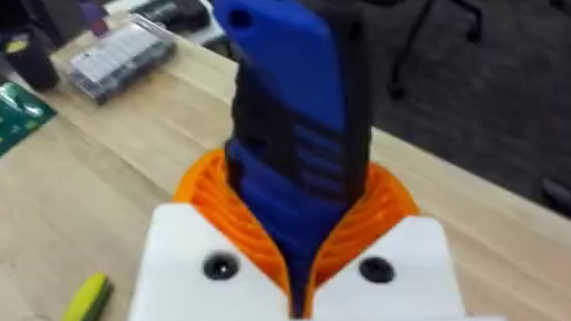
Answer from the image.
Between the surface at (123,189) and the surface at (22,313), the greater distance from the camera belongs to the surface at (123,189).
From the lens, the surface at (482,131) is about 1.8m away.
distance from the surface at (22,313) to the surface at (123,189) is roughly 0.2m
Comparing the surface at (545,191) with the surface at (455,251), the nearer to the camera is the surface at (455,251).
Of the surface at (536,120) and the surface at (442,33), the more distant from the viewpoint is the surface at (442,33).
Taking depth into account, the surface at (545,191) and the surface at (536,120) are 0.4m apart.
